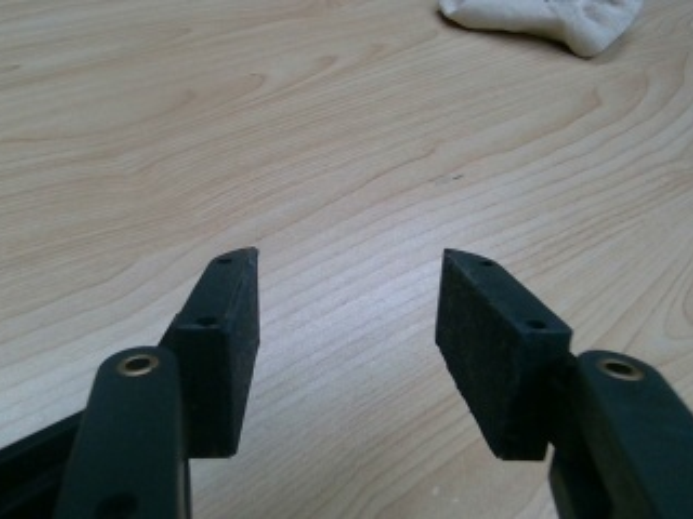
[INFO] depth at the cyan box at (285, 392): not found
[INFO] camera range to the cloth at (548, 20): 31.4 cm
